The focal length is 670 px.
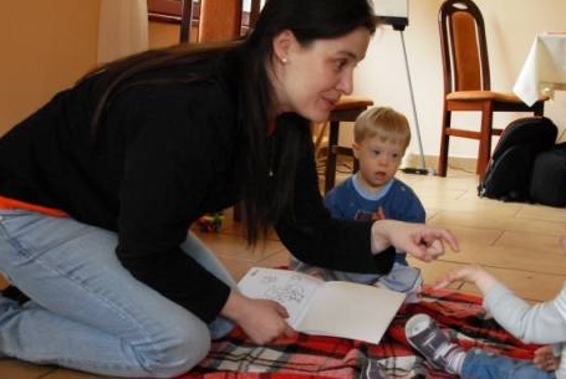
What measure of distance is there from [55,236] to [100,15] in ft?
4.75

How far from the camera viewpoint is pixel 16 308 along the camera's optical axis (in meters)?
1.30

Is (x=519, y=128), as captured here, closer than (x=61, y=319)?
No

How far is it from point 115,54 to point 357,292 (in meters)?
1.44

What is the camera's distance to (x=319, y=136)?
12.8 feet

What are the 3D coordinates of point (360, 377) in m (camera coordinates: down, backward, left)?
(0.33, -1.16, -0.14)

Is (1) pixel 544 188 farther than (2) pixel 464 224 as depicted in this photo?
Yes

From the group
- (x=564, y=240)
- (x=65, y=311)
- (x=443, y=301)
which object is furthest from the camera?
(x=443, y=301)

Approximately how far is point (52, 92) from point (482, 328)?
1607mm

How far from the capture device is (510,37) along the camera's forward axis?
4153mm

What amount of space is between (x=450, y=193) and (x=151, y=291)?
2583mm

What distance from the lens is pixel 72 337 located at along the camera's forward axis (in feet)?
3.93

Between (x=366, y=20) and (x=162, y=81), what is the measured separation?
1.14ft

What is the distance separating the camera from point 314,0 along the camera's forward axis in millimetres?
1060

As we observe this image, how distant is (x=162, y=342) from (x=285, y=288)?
41 centimetres

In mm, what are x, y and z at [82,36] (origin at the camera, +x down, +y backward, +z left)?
(-531, -2396, 693)

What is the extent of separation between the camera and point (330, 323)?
4.39 feet

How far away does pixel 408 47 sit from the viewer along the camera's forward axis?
4.52 metres

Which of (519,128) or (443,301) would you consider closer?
(443,301)

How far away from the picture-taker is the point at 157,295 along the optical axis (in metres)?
1.15

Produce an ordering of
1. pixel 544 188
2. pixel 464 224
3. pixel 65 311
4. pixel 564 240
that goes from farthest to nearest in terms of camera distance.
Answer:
1. pixel 544 188
2. pixel 464 224
3. pixel 65 311
4. pixel 564 240

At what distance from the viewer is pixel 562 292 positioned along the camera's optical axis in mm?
931

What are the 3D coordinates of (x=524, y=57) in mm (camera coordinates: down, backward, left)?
(-823, -4117, -1504)
